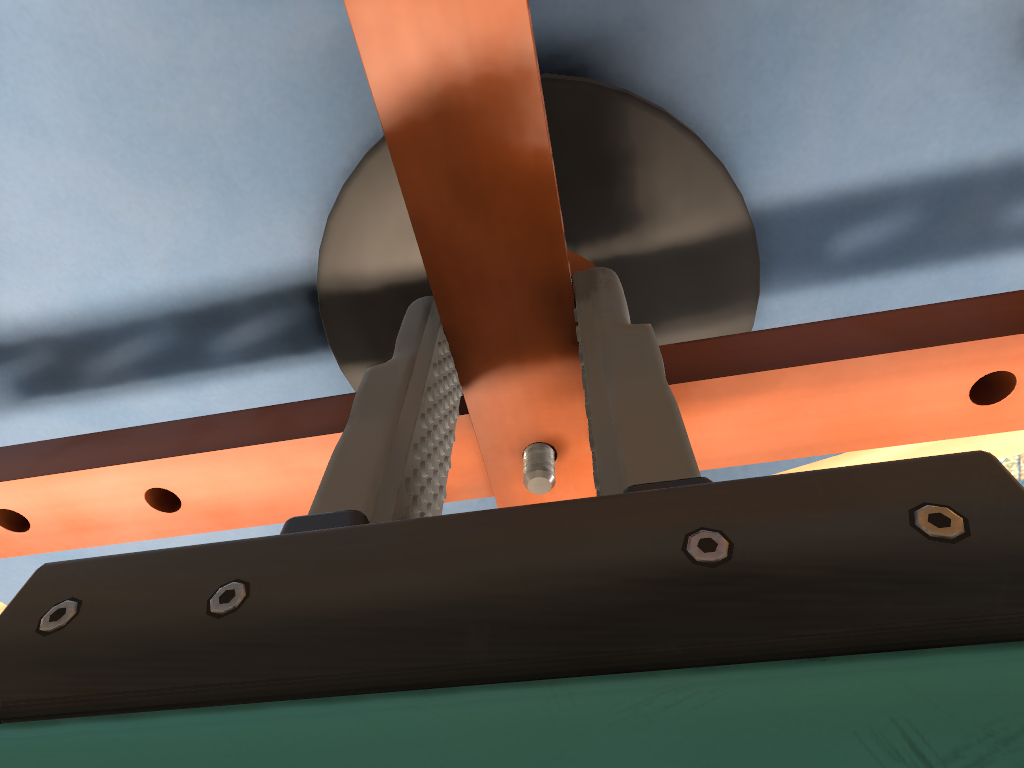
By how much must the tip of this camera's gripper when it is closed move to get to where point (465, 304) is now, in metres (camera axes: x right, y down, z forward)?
(-0.011, -0.001, -0.019)

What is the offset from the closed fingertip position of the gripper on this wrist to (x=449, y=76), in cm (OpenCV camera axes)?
(-1.2, -3.8, -4.5)

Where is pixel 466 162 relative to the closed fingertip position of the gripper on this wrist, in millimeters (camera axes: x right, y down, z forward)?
(-10, -25, -37)

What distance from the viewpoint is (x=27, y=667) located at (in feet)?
0.207

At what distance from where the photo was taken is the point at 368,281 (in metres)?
0.204

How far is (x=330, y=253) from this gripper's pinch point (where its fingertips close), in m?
0.084

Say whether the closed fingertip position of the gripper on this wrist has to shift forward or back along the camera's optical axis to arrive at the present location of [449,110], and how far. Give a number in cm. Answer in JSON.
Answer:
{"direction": "back", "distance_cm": 4.2}

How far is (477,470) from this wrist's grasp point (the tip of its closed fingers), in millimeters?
43

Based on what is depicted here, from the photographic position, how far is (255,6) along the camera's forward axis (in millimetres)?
170

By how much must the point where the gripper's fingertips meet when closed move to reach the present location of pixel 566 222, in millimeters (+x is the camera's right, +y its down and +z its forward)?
(16, -34, 39)

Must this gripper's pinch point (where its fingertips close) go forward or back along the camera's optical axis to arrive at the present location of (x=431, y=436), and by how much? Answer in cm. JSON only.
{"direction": "back", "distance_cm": 3.9}

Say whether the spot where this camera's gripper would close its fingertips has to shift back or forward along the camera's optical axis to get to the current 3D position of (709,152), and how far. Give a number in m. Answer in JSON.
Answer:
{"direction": "forward", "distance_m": 0.030}

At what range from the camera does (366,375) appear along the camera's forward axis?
0.403 feet

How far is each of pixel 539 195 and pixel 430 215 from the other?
22mm

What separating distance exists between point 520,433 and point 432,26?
0.297 feet

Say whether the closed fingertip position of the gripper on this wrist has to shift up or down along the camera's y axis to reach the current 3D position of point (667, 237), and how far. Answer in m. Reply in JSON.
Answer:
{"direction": "up", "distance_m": 0.030}

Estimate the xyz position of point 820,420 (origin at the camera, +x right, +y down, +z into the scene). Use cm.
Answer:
(7.7, 0.9, 15.2)

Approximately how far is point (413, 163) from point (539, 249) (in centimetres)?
3.0

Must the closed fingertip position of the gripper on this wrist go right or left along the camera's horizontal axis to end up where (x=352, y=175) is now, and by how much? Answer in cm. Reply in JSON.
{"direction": "left", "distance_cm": 5.1}

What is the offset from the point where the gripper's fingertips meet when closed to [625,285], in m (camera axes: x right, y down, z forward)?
(0.037, -0.016, 0.051)
